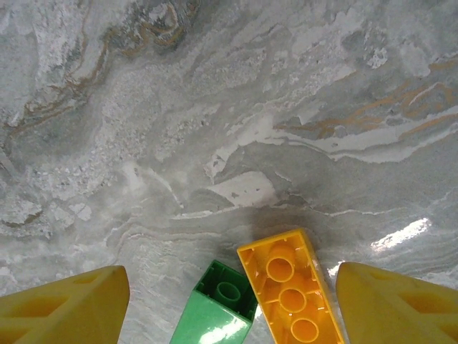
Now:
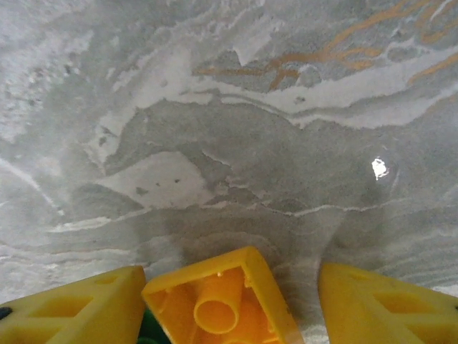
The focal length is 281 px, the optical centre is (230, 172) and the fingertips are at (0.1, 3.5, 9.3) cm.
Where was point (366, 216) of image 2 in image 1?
[377, 218]
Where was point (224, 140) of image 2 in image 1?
[288, 166]
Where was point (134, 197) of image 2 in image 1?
[229, 198]
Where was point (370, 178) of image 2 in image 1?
[379, 193]
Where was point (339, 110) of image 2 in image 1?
[358, 151]
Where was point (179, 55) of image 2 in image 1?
[267, 118]
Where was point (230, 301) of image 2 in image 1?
[289, 260]
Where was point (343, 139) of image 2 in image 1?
[361, 168]
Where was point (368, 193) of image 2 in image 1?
[378, 203]
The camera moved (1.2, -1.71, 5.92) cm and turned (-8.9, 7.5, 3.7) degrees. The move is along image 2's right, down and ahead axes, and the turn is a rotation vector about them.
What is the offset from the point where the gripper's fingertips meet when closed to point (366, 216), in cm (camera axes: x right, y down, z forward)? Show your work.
Same point in image 1: (377, 218)
Lens distortion: small
With the camera's turn undone = (377, 218) rotated by (8.9, -7.5, -3.7) degrees = (333, 165)
Disparity in y = 165 - 216 = -51 px
Pixels from centre = 165 - 172 = -7 px
Depth = (focal length * move down - pixels from centre * move ahead) / disparity = (281 * (-1.71) - (-7) * 5.92) / (-51) = (-480.51 - (-41.44)) / (-51) = -439.07 / (-51) = 8.6 cm
Right of the camera = (x - centre x) * depth / focal length = (366 - 230) * 8.6 / 281 = 4.2 cm
Down from the camera = (y - centre y) * depth / focal length = (216 - 172) * 8.6 / 281 = 1.3 cm
From the fingertips = (right, down, depth) - fingertips = (4.2, 1.3, 8.6) - (0.1, 3.5, 9.3) = (4.1, -2.2, -0.7) cm
Between the fingers? no
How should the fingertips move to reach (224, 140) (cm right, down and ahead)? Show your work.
Same point in image 1: (288, 166)
Lens distortion: small
With the camera's turn undone = (288, 166) rotated by (8.9, -7.5, -3.7) degrees = (249, 120)
Disparity in x = 249 - 224 = 25 px
Pixels from centre = 249 - 230 = 19 px
Depth = (focal length * move right - pixels from centre * move ahead) / disparity = (281 * 1.2 - 19 * 5.92) / 25 = (337.2 - 112.48) / 25 = 224.72 / 25 = 9.0 cm
Right of the camera = (x - centre x) * depth / focal length = (224 - 230) * 9.0 / 281 = -0.2 cm
Down from the camera = (y - centre y) * depth / focal length = (140 - 172) * 9.0 / 281 = -1.0 cm
From the fingertips = (right, down, depth) - fingertips = (-0.2, -1.0, 9.0) - (0.1, 3.5, 9.3) = (-0.3, -4.5, -0.3) cm
Between the fingers? no
